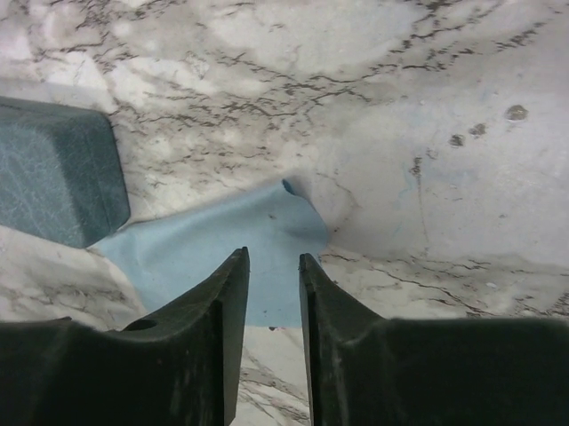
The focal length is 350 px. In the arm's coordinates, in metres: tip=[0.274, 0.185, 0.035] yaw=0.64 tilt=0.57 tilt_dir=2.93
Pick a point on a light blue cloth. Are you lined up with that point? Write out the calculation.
Light blue cloth: pixel (166, 255)
Spot straight below the gripper: (292, 238)
Gap right in the image ≈ -0.081 m
Gap up in the image ≈ -0.029 m
Image right, in the arm's axes = (cos(yaw), sin(yaw)) = (cos(0.64), sin(0.64)) = (0.802, 0.597)
Image up, in the arm's axes = (-sin(yaw), cos(yaw)) = (-0.597, 0.802)
Move = gap right · image right + gap up · image up = -0.081 · (0.802, 0.597) + (-0.029) · (-0.597, 0.802) = (-0.048, -0.072) m
Goal = tip + move = (0.274, 0.185) + (-0.048, -0.072) = (0.226, 0.113) m
Distance to move = √((-0.048)² + (-0.072)²) = 0.087 m
Lined up (within 0.02 m)? 0.087 ≥ 0.02, so no
